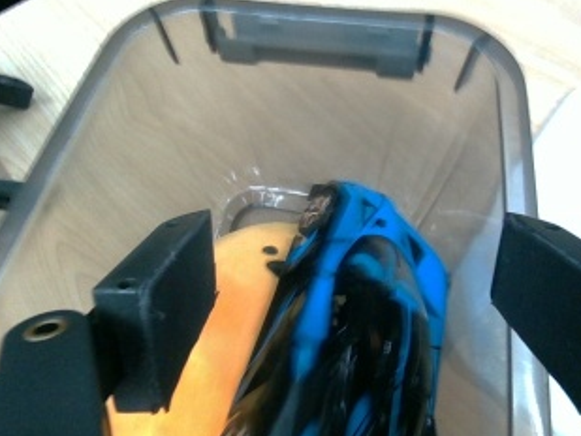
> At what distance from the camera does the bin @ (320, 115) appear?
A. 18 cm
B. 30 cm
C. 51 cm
B
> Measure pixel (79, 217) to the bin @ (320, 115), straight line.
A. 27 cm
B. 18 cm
B
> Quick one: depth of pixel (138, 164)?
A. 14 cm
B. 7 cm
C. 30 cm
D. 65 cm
C
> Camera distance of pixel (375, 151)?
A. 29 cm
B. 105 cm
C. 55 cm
A
